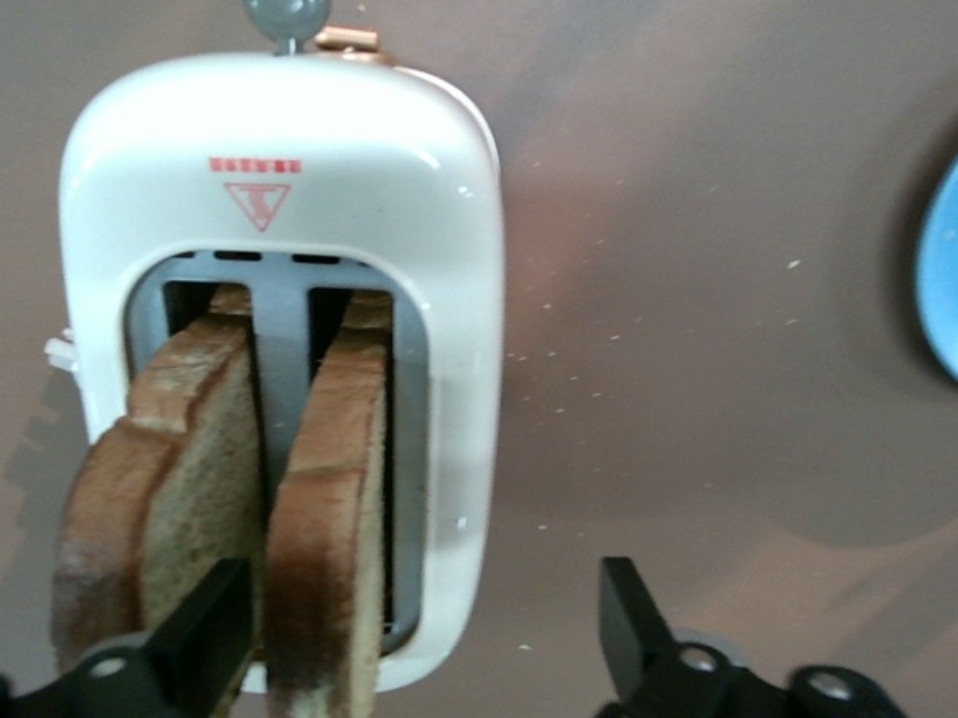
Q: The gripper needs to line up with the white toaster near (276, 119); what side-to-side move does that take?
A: Left by 1.5 inches
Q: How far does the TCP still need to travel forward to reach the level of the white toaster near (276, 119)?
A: 0.3 inches
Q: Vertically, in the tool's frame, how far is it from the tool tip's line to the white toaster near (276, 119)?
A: Up by 4.6 inches
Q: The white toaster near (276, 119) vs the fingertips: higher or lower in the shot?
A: Higher
